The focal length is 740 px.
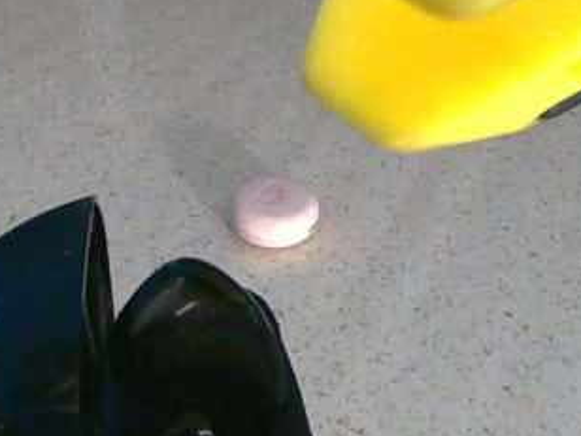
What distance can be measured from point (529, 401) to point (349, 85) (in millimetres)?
278

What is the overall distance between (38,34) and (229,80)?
18.0 cm

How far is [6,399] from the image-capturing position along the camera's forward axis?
58 millimetres

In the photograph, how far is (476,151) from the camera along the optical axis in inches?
18.80

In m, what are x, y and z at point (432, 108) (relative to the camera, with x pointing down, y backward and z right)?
(-0.012, -0.080, 0.015)

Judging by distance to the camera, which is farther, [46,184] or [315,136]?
[315,136]

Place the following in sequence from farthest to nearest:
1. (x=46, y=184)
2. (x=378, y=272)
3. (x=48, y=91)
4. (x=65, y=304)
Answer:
(x=48, y=91) → (x=46, y=184) → (x=378, y=272) → (x=65, y=304)

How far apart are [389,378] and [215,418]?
267 millimetres

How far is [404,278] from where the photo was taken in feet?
1.254

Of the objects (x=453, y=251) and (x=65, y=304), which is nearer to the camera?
(x=65, y=304)

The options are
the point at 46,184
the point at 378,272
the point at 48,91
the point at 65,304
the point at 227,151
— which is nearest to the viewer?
the point at 65,304

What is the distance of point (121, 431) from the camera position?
7.0 cm

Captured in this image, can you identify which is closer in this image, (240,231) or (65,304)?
(65,304)

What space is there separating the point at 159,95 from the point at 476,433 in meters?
0.326

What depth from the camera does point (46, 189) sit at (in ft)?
1.405

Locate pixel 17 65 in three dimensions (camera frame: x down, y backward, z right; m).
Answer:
(-0.119, -0.554, -0.212)

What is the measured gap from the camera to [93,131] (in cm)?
48.1

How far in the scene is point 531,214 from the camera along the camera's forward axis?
1.404 ft

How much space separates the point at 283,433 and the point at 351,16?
0.149ft

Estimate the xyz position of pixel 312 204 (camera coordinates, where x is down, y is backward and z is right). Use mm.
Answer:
(-7, -398, 11)

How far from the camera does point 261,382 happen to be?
2.97 inches

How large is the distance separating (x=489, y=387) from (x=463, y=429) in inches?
1.06

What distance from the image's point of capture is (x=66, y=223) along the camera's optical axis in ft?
0.266
